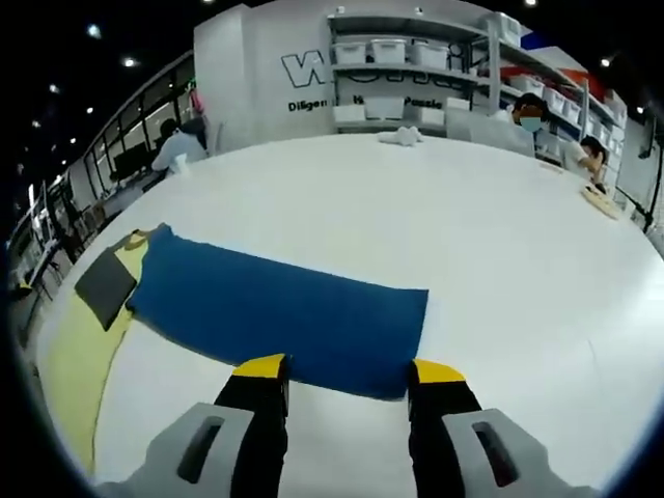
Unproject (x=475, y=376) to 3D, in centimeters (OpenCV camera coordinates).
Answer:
(8.7, 7.7, 11.1)

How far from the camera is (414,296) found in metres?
0.16

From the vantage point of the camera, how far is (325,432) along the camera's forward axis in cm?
9.7

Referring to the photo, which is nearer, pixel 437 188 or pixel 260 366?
pixel 260 366

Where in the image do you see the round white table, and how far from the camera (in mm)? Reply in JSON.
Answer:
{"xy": [415, 208], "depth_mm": 281}

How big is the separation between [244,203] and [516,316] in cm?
39.7

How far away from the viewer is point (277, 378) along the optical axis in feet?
0.28

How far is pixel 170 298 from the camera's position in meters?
0.17

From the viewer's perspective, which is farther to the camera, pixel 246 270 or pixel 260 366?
pixel 246 270

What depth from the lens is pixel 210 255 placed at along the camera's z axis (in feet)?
0.74

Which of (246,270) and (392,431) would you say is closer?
(392,431)

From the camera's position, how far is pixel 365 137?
0.72m

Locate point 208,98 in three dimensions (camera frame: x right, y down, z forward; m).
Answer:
(-1.562, -1.856, 1.636)

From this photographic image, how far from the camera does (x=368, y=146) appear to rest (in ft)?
1.93

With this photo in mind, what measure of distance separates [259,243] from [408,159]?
40.6 centimetres

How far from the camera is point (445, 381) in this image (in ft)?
0.25

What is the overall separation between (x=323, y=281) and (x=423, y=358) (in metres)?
0.10

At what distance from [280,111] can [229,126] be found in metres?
0.61

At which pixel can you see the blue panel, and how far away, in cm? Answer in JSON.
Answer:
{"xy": [280, 311], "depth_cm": 16.3}
